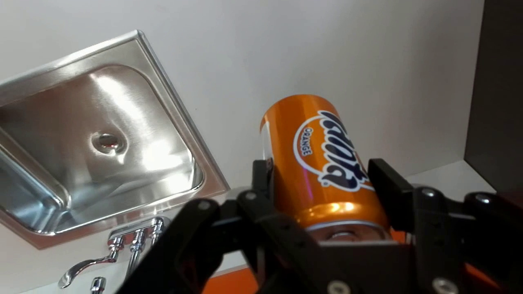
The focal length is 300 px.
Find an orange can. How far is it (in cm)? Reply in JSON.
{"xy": [325, 195], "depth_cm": 13.2}
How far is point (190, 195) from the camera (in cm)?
65.4
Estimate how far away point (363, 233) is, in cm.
12.5
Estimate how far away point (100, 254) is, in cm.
73.3
